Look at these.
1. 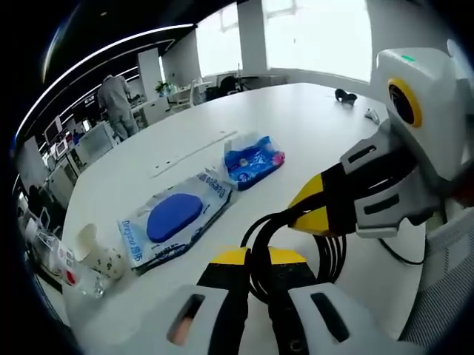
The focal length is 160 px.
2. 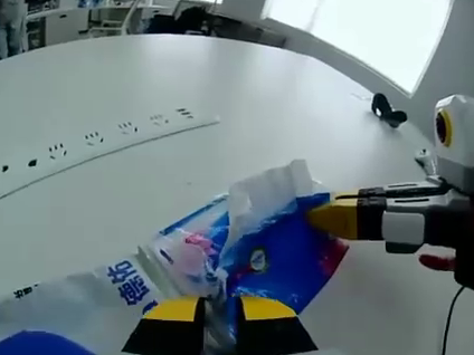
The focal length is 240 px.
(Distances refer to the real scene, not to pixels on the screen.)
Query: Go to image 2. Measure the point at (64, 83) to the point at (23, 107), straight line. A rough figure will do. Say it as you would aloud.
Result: Nine centimetres
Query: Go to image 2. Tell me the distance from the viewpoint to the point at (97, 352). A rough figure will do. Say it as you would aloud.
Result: Eight centimetres
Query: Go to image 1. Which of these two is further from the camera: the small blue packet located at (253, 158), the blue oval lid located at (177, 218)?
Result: The small blue packet
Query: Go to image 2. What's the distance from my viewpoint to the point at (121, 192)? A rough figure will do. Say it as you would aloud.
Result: Eighteen centimetres
